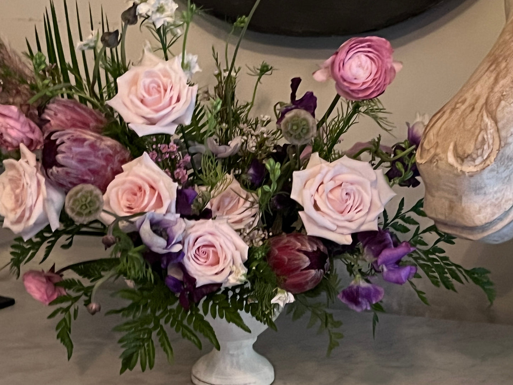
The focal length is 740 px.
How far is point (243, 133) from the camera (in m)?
0.68
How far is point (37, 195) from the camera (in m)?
0.58
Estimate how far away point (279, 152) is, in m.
0.67
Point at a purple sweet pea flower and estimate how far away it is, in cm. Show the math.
Pixel: (387, 255)
Edges: (365, 231), (409, 278)
Size in pixels = sqrt((409 - 365)^2 + (278 - 231)^2) = 64 px
Physical size ≈ 5.3 cm
Distance from the camera = focal length * physical size / size in pixels = 740 * 5.3 / 64 = 61.3 cm
